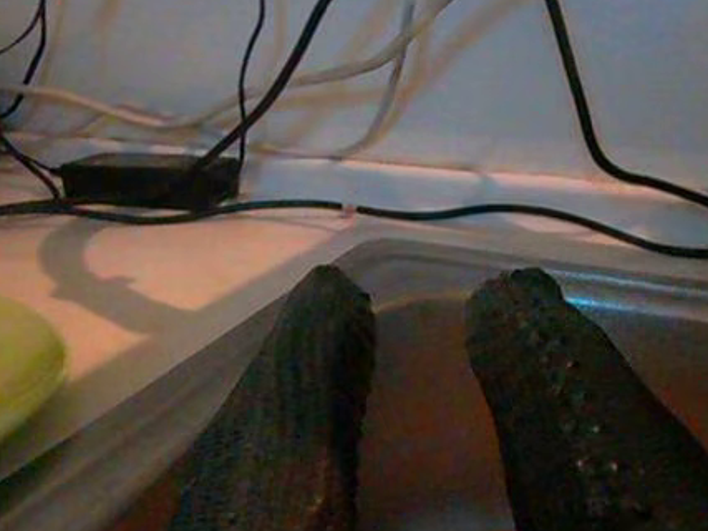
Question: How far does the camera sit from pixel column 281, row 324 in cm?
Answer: approx. 9 centimetres

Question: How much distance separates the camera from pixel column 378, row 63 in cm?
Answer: approx. 43 centimetres

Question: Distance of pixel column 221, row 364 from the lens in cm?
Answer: approx. 29 centimetres

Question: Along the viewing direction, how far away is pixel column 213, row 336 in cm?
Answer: approx. 31 centimetres

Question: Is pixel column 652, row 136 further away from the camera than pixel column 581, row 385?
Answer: yes

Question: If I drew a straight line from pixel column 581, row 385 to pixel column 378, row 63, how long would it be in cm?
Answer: approx. 39 centimetres

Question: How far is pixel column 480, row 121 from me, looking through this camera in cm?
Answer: approx. 44 centimetres

